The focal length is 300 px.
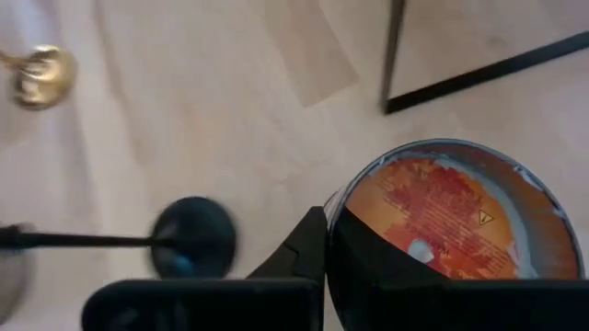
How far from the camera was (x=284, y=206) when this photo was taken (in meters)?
0.22

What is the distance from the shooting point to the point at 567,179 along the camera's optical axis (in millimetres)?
187

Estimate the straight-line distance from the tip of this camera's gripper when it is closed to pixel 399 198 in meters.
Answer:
0.03

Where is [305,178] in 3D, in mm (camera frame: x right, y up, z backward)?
(7, -8, -222)

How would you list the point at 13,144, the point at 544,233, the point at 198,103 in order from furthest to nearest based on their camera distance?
1. the point at 13,144
2. the point at 198,103
3. the point at 544,233

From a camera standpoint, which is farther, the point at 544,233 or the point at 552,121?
the point at 552,121

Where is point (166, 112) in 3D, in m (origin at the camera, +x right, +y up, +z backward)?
(-0.115, 0.049, -0.262)

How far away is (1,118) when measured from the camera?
11.85 inches

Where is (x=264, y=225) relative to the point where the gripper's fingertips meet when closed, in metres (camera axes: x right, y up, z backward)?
(-0.034, -0.024, -0.110)

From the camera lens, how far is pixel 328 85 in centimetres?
23.8

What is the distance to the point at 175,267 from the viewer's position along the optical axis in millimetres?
209

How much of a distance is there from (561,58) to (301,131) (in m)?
0.19

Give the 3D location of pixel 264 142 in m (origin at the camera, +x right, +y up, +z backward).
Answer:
(-0.025, 0.020, -0.236)

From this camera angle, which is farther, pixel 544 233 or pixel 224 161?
pixel 224 161

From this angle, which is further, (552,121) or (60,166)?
(60,166)

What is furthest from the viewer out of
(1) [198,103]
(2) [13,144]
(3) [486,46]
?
(2) [13,144]

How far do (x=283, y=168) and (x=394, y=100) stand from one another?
0.319 feet

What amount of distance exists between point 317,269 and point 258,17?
262 millimetres

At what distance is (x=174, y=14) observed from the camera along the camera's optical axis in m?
0.29

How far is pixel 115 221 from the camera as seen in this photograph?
0.24m

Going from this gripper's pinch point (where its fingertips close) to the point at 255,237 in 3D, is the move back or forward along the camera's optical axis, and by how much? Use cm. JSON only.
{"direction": "forward", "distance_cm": 10.9}

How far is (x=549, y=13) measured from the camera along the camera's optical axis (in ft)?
0.71

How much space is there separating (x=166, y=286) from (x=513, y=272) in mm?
127

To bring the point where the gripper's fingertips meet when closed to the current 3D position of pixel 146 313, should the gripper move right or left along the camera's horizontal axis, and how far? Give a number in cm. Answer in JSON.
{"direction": "left", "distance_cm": 2.9}

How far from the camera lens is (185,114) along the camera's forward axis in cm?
25.8

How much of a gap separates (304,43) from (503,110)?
15.9cm

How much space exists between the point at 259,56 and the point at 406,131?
138 millimetres
